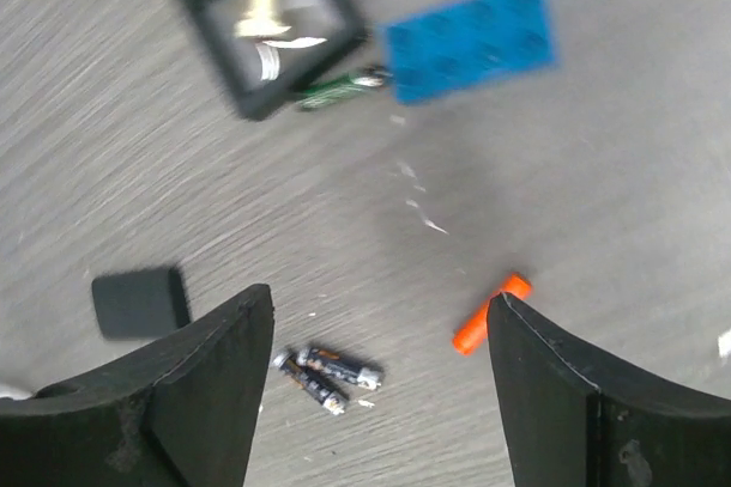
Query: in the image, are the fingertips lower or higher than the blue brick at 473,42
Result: Lower
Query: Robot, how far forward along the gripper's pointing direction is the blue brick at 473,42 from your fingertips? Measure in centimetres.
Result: ~10.4 cm
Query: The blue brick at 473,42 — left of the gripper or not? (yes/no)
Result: No
